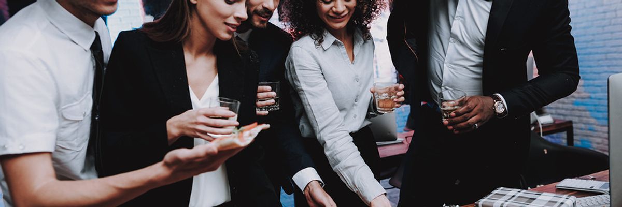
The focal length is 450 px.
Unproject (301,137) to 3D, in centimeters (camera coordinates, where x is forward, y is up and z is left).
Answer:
(198, -15, 4)

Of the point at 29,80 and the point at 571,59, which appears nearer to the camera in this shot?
the point at 29,80

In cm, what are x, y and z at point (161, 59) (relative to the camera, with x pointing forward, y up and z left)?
(135, 13, 45)

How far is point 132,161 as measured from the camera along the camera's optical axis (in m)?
1.28

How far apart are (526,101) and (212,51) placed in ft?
4.19

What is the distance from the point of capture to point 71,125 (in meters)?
1.18

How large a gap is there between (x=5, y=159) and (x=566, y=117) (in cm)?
592

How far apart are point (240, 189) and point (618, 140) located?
1.17 meters

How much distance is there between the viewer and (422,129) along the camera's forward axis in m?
2.18

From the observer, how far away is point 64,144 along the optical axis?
1173 mm

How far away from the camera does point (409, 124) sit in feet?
14.3

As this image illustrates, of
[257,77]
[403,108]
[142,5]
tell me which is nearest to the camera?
[257,77]

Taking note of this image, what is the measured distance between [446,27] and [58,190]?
67.5 inches

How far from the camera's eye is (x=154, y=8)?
447 cm

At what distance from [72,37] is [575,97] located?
5.60 metres

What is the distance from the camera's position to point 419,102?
84.3 inches

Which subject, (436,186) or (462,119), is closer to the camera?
(462,119)

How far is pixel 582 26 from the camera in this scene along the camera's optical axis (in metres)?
5.09

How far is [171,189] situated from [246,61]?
19.8 inches

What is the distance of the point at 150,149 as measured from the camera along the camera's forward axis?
4.08 ft

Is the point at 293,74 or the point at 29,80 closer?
the point at 29,80

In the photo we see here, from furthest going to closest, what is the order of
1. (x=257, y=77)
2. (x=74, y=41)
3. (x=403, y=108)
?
1. (x=403, y=108)
2. (x=257, y=77)
3. (x=74, y=41)

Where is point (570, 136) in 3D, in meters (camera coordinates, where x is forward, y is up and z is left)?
(4.29, -0.32, -2.51)
